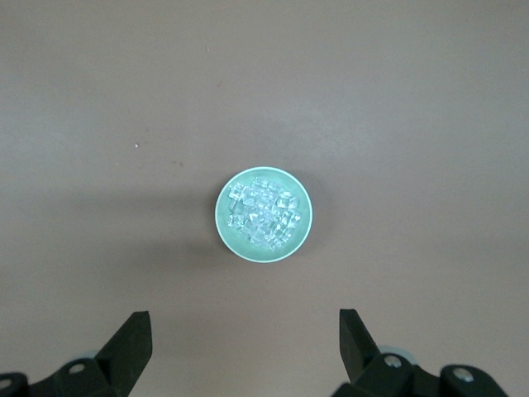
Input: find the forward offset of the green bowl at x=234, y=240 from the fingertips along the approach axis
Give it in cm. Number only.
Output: 29.6
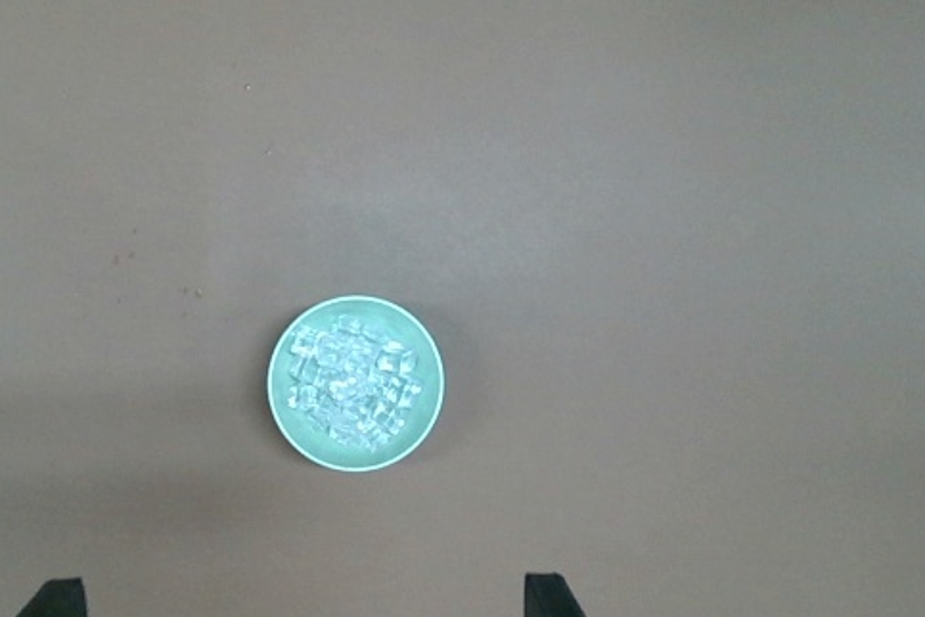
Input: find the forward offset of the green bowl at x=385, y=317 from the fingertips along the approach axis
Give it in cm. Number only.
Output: 42.5
